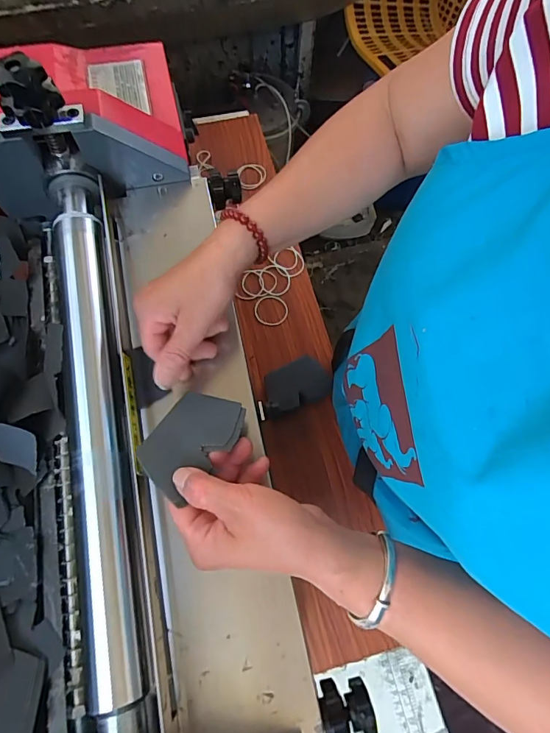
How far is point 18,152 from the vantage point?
1.253 ft

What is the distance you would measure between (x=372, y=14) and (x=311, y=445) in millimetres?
1252

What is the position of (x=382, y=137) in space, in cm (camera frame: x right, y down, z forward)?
(9.1, -19.5, 34.7)

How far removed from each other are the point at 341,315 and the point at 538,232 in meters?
1.179

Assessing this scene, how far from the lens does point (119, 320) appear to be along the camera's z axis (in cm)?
39.6

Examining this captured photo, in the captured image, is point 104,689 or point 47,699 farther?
point 47,699

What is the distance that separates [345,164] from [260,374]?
1.049ft

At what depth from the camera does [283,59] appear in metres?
1.332

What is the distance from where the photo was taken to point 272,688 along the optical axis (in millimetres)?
335

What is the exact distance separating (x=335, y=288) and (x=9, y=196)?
1069 mm

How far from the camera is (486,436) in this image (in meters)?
0.198

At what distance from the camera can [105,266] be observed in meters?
0.402

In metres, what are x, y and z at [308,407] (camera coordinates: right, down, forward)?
(0.044, 0.050, 0.560)

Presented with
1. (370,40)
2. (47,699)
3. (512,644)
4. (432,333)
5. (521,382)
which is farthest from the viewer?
(370,40)

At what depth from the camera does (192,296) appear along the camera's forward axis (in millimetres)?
328

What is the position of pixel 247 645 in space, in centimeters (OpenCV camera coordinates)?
(-2.0, 20.8, 34.2)

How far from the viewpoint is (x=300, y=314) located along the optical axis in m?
0.632

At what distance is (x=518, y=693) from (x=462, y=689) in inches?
1.27

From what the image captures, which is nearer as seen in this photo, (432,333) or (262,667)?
(432,333)

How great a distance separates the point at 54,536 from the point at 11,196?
1.096 ft

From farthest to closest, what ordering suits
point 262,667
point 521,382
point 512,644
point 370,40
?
point 370,40
point 262,667
point 512,644
point 521,382

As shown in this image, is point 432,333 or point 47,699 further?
point 47,699

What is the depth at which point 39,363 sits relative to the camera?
448 mm
